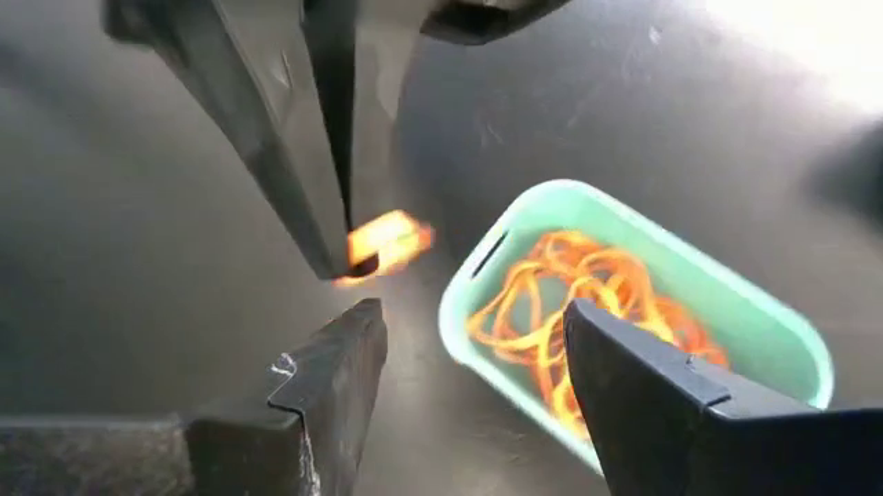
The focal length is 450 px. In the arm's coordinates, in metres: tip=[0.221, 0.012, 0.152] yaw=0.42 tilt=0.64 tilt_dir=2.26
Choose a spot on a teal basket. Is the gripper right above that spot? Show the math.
Teal basket: at (774, 345)
Going straight down, the gripper lands at: (510, 348)
Offset right in the picture ≈ 0.120 m
Offset up in the picture ≈ 0.000 m
Picture right, in the arm's axes = (cos(yaw), sin(yaw)) = (cos(0.42), sin(0.42)) = (0.913, 0.408)
Picture up, in the arm's axes = (-sin(yaw), cos(yaw)) = (-0.408, 0.913)
Move = offset right * picture right + offset up * picture up = 0.120 * (0.913, 0.408) + 0.000 * (-0.408, 0.913) = (0.110, 0.049) m
Goal = tip + move = (0.221, 0.012) + (0.110, 0.049) = (0.331, 0.061) m
Distance to move = sqrt(0.110^2 + 0.049^2) = 0.120 m
Lined up (within 0.02 m)? 0.120 >= 0.02, so no
